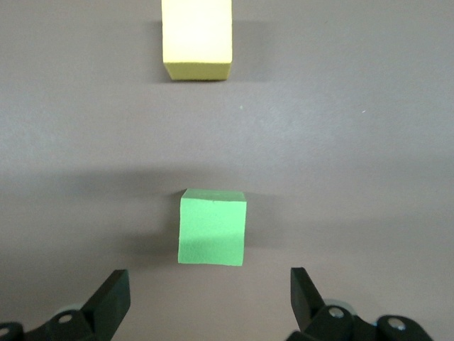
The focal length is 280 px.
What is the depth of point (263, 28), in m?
0.287
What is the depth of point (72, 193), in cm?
29.0
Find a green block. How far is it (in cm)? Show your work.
Location: (213, 226)
Endpoints: (179, 226), (244, 229)
Span in pixels = √((244 - 179)² + (229 - 226)²) = 65 px
Physical span ≈ 6.0 cm
Depth = focal length · physical span / span in pixels = 280 · 6.0 / 65 = 25.8 cm
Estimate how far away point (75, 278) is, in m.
0.298
